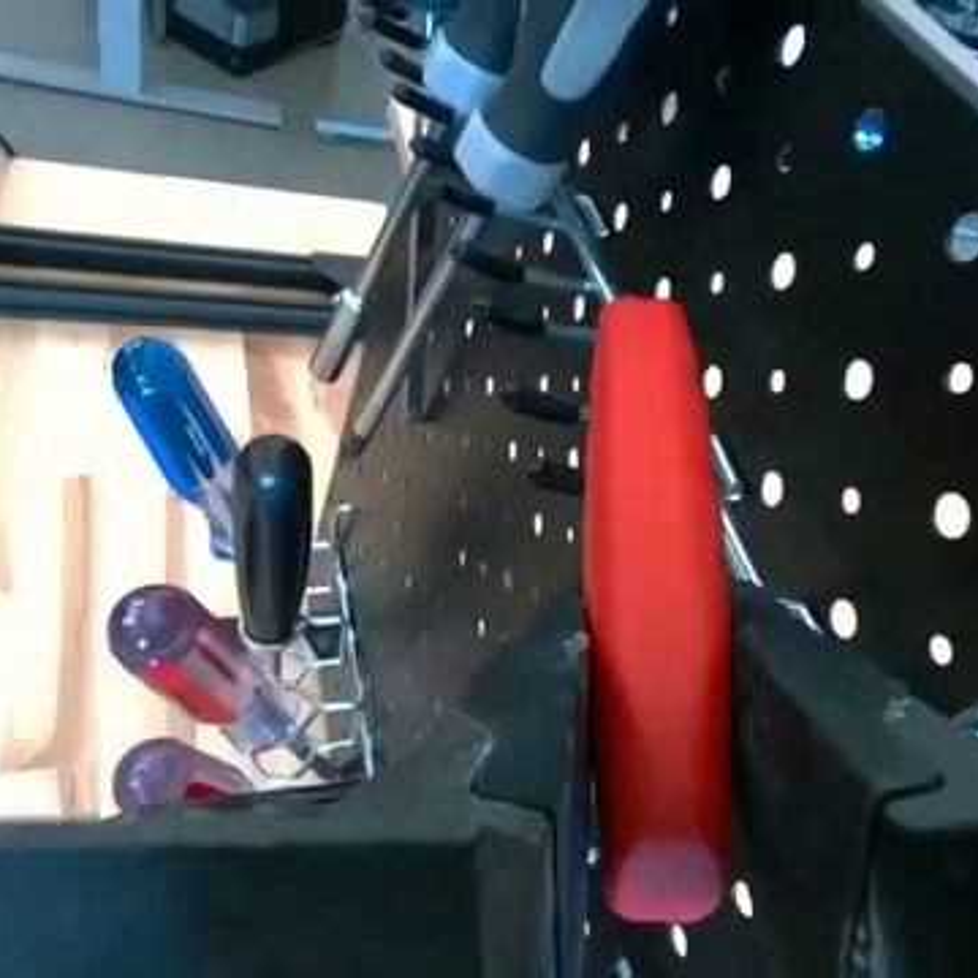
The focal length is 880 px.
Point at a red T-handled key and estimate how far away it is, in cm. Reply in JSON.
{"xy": [656, 555], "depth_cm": 9.1}
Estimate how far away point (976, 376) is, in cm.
11.2
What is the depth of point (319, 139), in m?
2.152
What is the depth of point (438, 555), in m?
0.295
